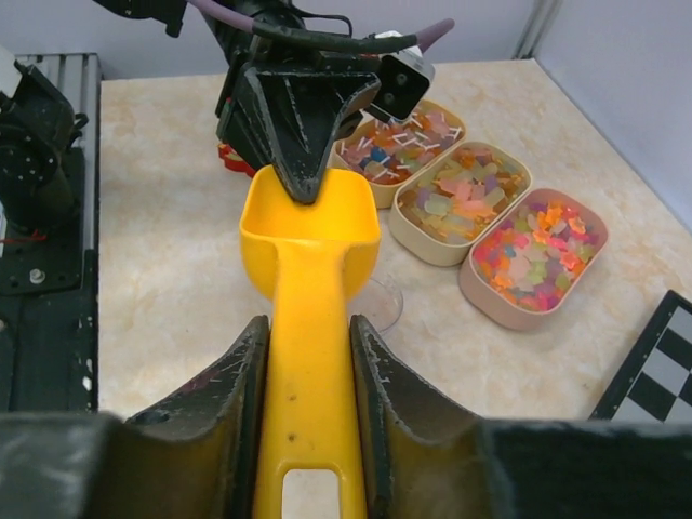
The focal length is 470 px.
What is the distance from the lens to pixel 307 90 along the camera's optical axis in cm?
27.4

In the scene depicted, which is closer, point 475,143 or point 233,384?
point 233,384

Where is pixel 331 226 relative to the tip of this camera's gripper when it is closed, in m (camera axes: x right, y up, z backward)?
(0.003, 0.037, -0.074)

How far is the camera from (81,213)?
48.2 centimetres

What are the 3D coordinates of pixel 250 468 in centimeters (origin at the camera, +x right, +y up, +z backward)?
(-1.9, -4.2, -9.3)

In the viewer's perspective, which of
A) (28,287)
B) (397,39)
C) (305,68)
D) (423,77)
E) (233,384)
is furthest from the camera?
(28,287)

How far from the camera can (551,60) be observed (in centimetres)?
82.3

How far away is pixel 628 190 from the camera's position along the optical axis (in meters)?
0.647

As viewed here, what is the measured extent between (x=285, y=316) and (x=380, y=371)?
0.041m

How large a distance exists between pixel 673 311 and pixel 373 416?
535 mm

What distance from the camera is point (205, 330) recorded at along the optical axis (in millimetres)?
434

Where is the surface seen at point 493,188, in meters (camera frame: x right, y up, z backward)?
(0.172, 0.083, -0.556)

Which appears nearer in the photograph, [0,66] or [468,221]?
[0,66]

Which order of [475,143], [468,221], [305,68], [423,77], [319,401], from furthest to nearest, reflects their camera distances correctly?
[475,143] > [468,221] > [423,77] > [305,68] > [319,401]

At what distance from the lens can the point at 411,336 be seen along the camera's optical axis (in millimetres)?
463

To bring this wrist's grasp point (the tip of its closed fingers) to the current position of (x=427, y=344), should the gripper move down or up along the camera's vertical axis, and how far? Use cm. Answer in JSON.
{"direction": "down", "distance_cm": 6.1}

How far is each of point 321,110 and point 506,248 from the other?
337 millimetres

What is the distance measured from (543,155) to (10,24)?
2.444 feet

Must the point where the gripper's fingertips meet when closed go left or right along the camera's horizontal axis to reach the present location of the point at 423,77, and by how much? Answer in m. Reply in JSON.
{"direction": "right", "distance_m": 0.066}

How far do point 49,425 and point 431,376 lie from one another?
0.432 m

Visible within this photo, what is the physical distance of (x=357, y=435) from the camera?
110 mm

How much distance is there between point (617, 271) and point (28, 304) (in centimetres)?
62.7

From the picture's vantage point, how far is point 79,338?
407 mm

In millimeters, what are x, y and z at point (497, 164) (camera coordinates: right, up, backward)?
(188, 117, -588)

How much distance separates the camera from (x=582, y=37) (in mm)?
757

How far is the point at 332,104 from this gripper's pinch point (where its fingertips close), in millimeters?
176

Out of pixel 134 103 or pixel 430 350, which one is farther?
pixel 134 103
